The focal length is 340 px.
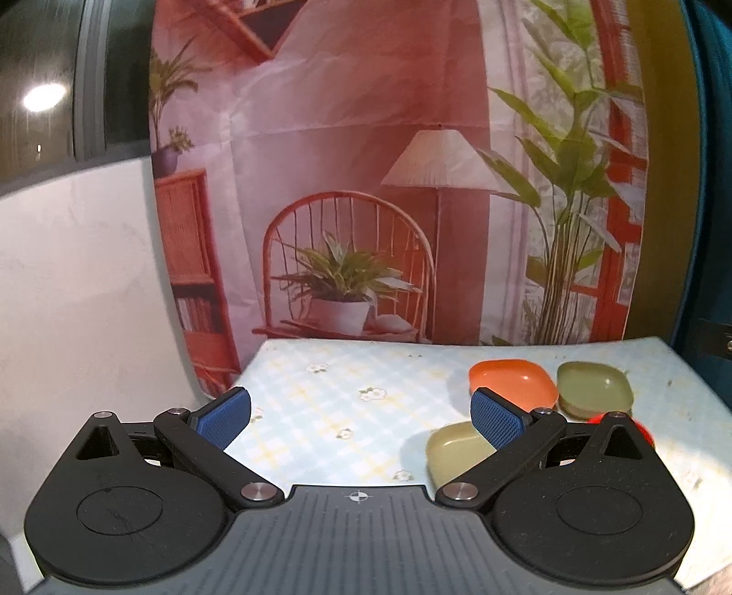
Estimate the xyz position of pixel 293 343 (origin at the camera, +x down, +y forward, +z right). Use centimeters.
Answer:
(7.1, 70.9, -14.4)

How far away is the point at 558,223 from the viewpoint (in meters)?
0.590

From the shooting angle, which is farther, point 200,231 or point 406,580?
point 200,231

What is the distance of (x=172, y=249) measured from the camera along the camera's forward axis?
2.653 feet

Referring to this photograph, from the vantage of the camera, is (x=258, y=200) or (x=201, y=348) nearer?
(x=258, y=200)

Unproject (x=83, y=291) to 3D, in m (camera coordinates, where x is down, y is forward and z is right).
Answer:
(-0.055, 0.766, -0.833)

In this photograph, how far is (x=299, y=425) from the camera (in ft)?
1.591

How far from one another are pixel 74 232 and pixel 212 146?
518mm

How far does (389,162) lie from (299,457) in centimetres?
54.4

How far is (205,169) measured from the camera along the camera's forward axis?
69.8cm

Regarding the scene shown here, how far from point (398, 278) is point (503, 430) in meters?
0.611

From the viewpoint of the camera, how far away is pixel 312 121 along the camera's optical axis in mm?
616

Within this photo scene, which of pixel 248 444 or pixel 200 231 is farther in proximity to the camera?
pixel 200 231

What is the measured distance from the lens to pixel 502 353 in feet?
2.060

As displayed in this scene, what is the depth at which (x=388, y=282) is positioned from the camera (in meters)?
0.712

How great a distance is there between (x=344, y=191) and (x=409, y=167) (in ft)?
0.458

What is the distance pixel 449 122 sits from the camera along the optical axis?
569 mm
